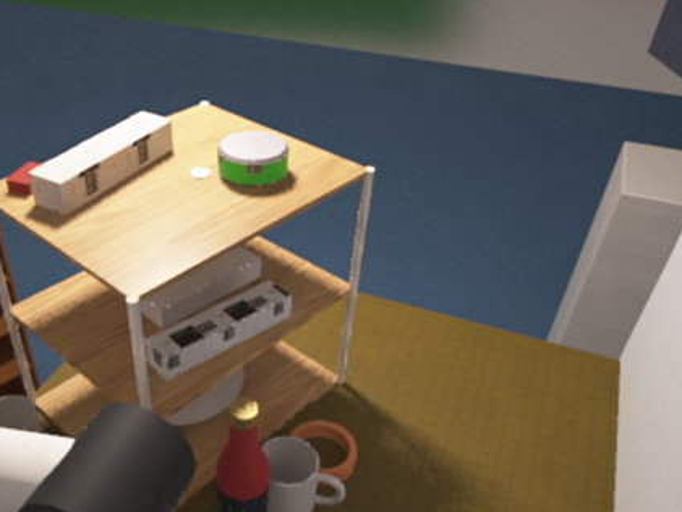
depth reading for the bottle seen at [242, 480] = 70 cm.
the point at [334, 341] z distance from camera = 113 cm.
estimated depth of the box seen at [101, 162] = 74 cm.
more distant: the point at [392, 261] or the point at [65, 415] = The point at [392, 261].
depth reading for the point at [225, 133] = 91 cm.
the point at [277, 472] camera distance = 88 cm.
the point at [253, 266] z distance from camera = 93 cm.
